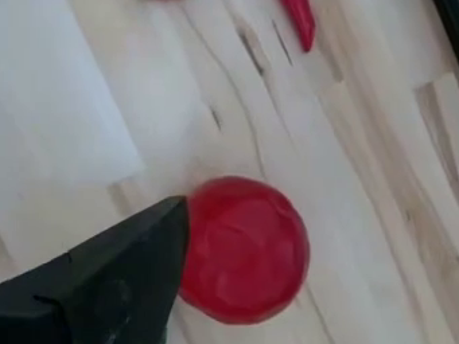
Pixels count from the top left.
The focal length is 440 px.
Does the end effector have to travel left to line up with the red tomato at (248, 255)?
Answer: yes
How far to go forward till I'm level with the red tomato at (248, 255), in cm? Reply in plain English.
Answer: Looking down the gripper's axis, the fingertips are behind the red tomato at (248, 255) by 5.9 centimetres.
